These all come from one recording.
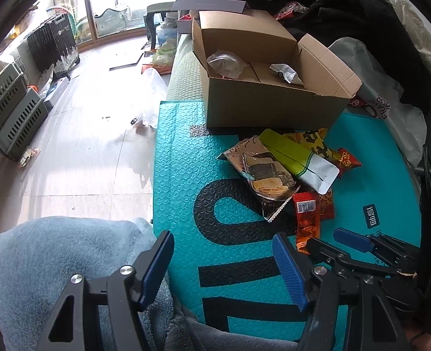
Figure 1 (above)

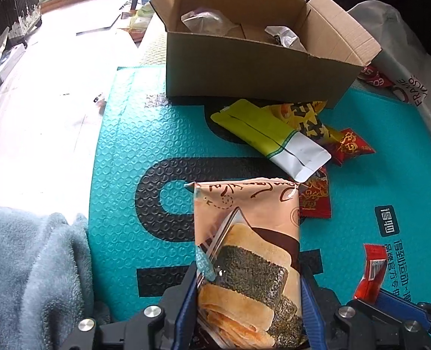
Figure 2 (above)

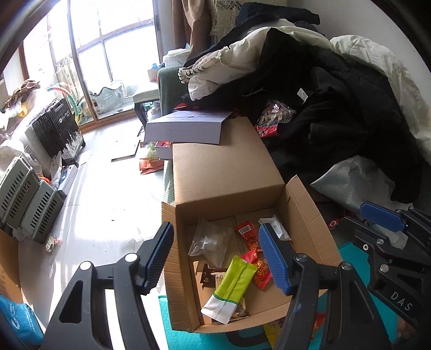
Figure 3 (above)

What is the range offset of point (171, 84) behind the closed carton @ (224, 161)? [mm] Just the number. 368
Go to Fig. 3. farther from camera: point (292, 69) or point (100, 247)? point (100, 247)
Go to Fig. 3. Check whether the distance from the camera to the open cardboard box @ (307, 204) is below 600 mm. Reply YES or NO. YES
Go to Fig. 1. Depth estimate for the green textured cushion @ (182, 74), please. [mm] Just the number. 363
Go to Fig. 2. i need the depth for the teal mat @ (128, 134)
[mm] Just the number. 234
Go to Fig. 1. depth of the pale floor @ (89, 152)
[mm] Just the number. 710
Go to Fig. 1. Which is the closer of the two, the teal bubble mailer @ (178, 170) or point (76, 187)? teal bubble mailer @ (178, 170)
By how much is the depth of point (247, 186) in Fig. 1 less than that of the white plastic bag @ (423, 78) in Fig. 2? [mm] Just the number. 110
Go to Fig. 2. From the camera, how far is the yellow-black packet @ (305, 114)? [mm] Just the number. 231
